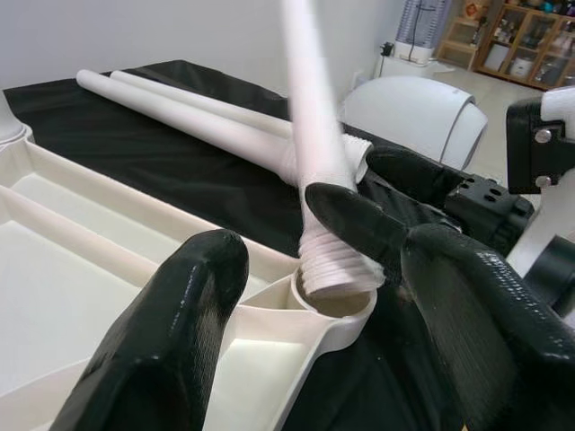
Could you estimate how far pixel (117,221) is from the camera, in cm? 29.8cm
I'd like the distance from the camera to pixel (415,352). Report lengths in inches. 10.1in
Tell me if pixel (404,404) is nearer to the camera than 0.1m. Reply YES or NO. NO
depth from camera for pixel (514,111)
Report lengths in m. 0.166m
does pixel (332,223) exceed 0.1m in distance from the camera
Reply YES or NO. YES
